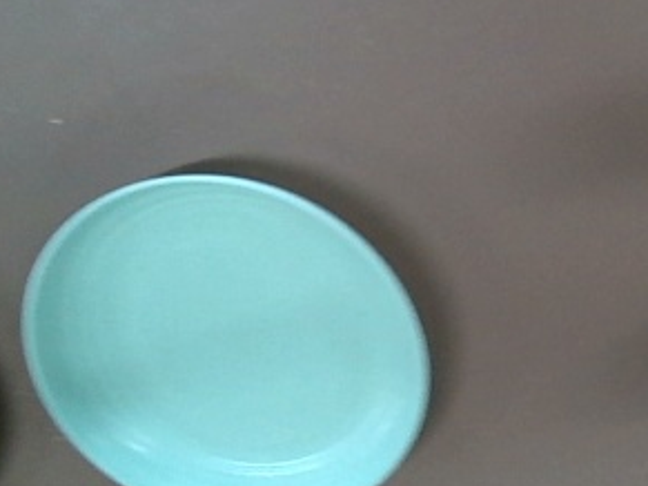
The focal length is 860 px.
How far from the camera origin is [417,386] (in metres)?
0.421

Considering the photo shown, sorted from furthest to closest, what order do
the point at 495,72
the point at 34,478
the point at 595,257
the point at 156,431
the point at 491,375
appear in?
the point at 34,478 → the point at 156,431 → the point at 491,375 → the point at 595,257 → the point at 495,72

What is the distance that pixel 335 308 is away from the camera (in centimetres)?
43.0

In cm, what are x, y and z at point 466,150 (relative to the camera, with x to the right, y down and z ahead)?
(6.6, -4.2, 39.0)

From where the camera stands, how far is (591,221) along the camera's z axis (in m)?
0.390

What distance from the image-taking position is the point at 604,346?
0.414 meters

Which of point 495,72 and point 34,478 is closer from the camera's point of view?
point 495,72

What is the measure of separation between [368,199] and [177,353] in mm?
133

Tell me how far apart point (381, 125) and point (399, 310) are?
8.8cm

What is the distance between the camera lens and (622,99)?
1.192 feet

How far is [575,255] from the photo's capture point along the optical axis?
399 mm

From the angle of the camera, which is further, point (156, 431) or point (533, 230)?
point (156, 431)

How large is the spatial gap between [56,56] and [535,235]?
0.775 feet

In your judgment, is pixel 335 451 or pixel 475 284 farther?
pixel 335 451

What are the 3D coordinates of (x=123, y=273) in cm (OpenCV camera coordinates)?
(-9.6, 1.4, 44.8)

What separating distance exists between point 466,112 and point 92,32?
0.173 metres

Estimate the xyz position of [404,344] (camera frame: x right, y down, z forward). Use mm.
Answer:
(40, 49, 419)

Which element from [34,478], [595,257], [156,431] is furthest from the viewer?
[34,478]

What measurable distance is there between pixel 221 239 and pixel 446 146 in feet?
0.387

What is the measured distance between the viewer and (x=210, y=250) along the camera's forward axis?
433 millimetres

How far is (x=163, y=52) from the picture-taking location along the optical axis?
40.6cm

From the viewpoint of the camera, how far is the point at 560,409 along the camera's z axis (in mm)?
435

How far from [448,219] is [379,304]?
0.053 meters
